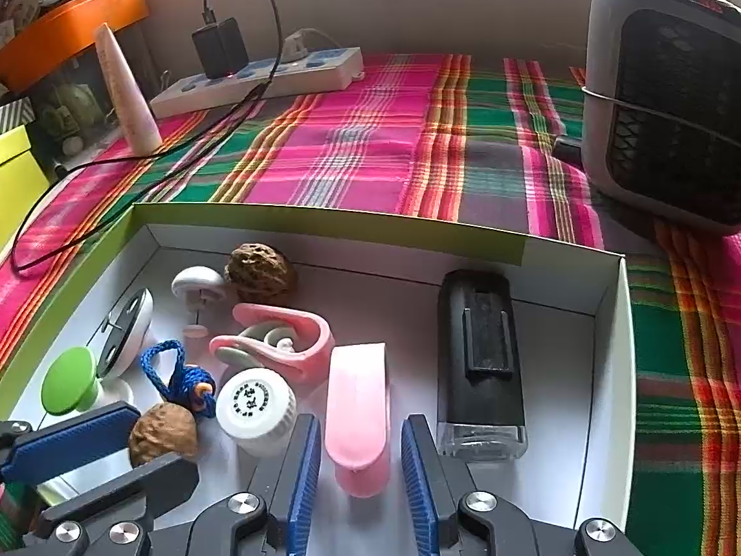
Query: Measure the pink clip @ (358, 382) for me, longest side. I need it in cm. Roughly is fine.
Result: 5 cm, roughly.
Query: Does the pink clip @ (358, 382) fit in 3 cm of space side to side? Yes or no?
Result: Yes.
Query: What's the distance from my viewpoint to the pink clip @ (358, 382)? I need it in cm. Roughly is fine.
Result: It's 12 cm away.
